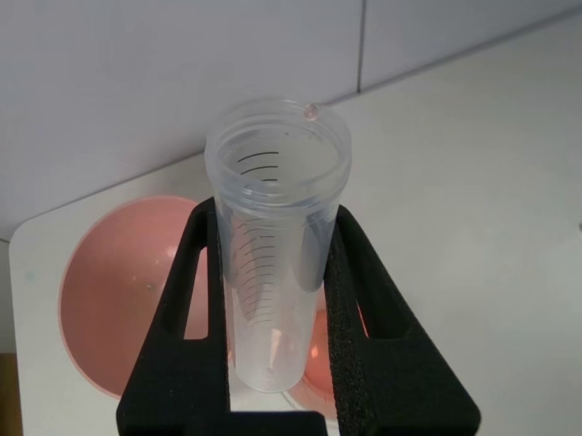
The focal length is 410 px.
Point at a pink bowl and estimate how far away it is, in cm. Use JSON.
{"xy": [121, 260], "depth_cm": 35.0}
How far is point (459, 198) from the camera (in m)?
0.339
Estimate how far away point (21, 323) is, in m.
0.401
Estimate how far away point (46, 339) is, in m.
0.393
